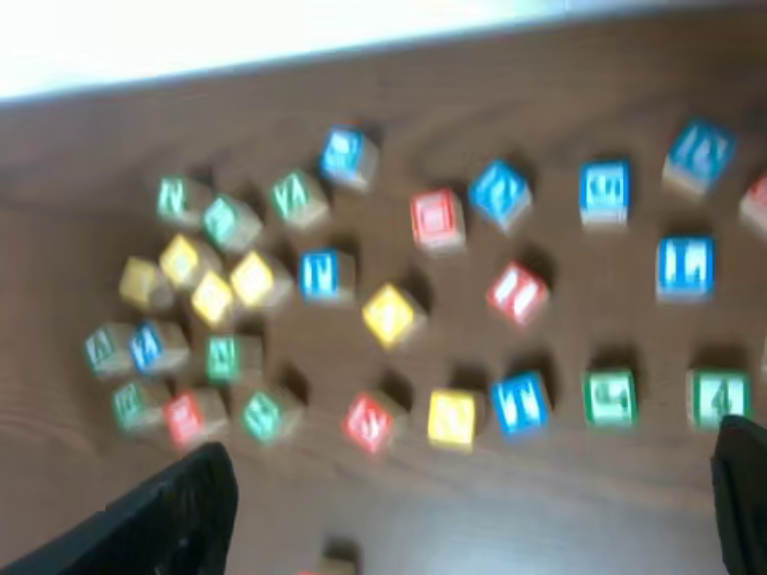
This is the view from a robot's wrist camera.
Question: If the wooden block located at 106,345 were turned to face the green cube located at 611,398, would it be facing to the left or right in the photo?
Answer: right

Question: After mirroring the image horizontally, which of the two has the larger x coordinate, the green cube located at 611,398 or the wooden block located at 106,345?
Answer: the wooden block

